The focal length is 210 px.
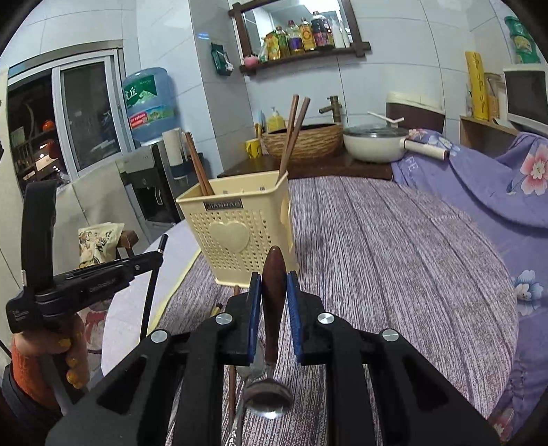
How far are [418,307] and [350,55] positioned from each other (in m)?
1.202

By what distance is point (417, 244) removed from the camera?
12.06 inches

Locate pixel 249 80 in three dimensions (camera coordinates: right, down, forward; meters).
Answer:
(-0.156, -0.897, 1.123)

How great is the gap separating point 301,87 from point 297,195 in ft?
2.760

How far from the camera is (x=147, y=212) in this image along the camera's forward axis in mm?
1084

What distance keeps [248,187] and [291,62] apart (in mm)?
1112

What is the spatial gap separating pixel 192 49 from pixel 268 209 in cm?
107.4

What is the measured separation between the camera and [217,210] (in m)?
0.249

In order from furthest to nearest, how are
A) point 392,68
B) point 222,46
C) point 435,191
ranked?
point 222,46 > point 392,68 > point 435,191

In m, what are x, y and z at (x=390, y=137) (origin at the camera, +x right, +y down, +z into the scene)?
(0.414, -0.301, 0.635)

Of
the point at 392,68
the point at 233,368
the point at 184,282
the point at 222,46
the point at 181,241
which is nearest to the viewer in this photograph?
the point at 233,368

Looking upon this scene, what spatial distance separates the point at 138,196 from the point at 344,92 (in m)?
1.297

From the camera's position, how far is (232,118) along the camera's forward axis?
3.517ft

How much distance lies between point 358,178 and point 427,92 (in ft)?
2.623

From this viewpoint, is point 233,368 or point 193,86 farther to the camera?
point 193,86

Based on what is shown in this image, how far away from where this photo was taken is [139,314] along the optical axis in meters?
0.286

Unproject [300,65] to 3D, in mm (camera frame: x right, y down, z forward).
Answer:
(154, -896, 965)

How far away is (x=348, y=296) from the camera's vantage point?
10.13 inches

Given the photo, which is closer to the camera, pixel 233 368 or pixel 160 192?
pixel 233 368

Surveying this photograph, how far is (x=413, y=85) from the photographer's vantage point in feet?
2.535

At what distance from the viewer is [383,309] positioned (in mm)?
226

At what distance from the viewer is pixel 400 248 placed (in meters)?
0.314
